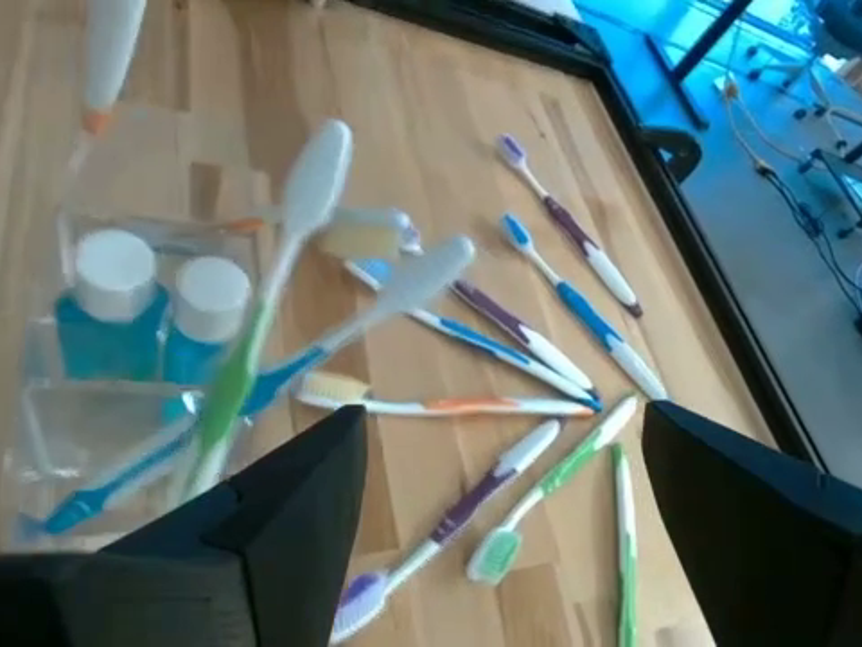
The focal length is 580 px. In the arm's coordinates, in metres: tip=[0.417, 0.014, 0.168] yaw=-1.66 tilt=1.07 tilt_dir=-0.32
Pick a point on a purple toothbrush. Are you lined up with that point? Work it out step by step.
Purple toothbrush: at (370, 586)
Going straight down, the gripper lands at: (318, 614)
Error right in the picture ≈ 0.020 m
Error up in the picture ≈ 0.012 m
Picture right, in the arm's axes = (cos(yaw), sin(yaw)) = (cos(-1.66), sin(-1.66)) = (-0.089, -0.996)
Picture up, in the arm's axes = (-sin(yaw), cos(yaw)) = (0.996, -0.089)
Move = error right × picture right + error up × picture up = 0.020 × (-0.089, -0.996) + 0.012 × (0.996, -0.089) = (0.010, -0.021) m
Goal = tip + move = (0.417, 0.014) + (0.010, -0.021) = (0.427, -0.007) m
Distance to move = √(0.010² + (-0.021)²) = 0.023 m
Lined up (within 0.02 m)? 0.023 ≥ 0.02, so no
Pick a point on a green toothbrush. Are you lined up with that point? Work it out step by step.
Green toothbrush: at (494, 556)
Going straight down, the gripper lands at: (318, 614)
Error right in the picture ≈ 0.079 m
Error up in the picture ≈ 0.032 m
Picture right, in the arm's axes = (cos(yaw), sin(yaw)) = (cos(-1.66), sin(-1.66)) = (-0.089, -0.996)
Picture up, in the arm's axes = (-sin(yaw), cos(yaw)) = (0.996, -0.089)
Move = error right × picture right + error up × picture up = 0.079 × (-0.089, -0.996) + 0.032 × (0.996, -0.089) = (0.025, -0.082) m
Goal = tip + move = (0.417, 0.014) + (0.025, -0.082) = (0.442, -0.068) m
Distance to move = √(0.025² + (-0.082)²) = 0.086 m
Lined up (within 0.02 m)? 0.086 ≥ 0.02, so no
